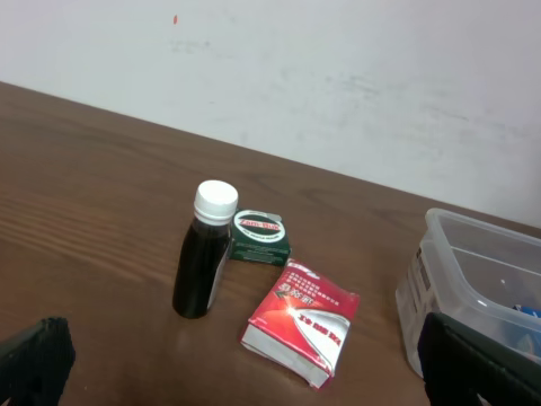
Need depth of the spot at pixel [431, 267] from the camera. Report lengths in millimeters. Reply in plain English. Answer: The camera sees the spot at pixel [431, 267] at a depth of 319 millimeters.
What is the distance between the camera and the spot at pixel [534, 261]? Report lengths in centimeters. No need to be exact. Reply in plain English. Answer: In this image, the depth of the spot at pixel [534, 261] is roughly 34 centimeters.
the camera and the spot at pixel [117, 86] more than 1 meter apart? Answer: No
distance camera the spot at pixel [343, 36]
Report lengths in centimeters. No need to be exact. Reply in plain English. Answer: The distance from the camera to the spot at pixel [343, 36] is 53 centimeters.
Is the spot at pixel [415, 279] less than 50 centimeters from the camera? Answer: Yes
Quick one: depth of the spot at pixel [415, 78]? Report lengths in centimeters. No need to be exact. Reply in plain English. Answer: The spot at pixel [415, 78] lies at roughly 55 centimeters from the camera.
